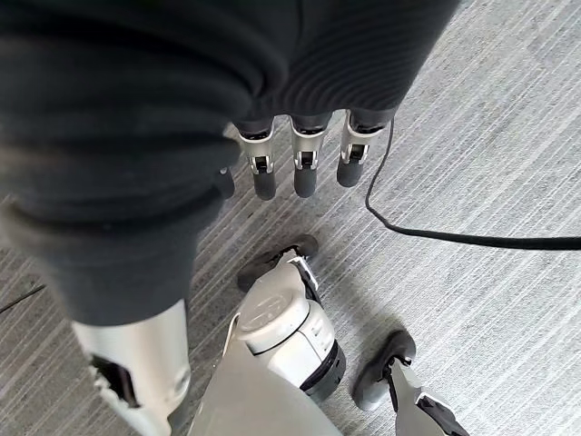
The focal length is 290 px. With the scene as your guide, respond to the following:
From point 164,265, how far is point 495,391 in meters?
0.875

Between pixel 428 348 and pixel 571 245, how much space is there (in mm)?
494

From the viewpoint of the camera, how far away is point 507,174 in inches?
23.45

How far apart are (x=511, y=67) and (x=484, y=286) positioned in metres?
0.453

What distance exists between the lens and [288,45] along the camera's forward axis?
0.069 m

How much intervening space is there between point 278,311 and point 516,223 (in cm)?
62.0

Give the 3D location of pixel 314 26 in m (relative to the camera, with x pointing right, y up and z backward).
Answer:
(0.009, 0.049, -0.068)

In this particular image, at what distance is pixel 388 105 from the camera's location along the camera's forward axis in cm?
10.9

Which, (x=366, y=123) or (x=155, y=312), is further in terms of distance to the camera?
(x=366, y=123)

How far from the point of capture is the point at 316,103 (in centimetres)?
9.9

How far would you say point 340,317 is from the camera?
63.1cm

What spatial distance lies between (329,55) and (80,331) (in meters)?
0.095

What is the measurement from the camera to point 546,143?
0.587 metres

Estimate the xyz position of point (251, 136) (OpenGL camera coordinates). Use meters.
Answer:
(-0.014, 0.052, -0.156)

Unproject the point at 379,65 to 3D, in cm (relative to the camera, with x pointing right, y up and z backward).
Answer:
(3.0, 4.9, -8.4)

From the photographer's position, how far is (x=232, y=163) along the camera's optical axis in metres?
0.078

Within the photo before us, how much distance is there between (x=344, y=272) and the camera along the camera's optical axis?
0.618 meters

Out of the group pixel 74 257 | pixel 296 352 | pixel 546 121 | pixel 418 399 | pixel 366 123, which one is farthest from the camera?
pixel 546 121

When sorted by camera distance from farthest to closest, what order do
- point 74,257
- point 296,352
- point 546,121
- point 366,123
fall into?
point 546,121, point 296,352, point 366,123, point 74,257

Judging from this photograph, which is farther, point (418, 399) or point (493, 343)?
point (493, 343)

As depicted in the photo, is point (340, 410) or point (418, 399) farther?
point (340, 410)

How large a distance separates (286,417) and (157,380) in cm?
11.3

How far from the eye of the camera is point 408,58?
8.4 cm
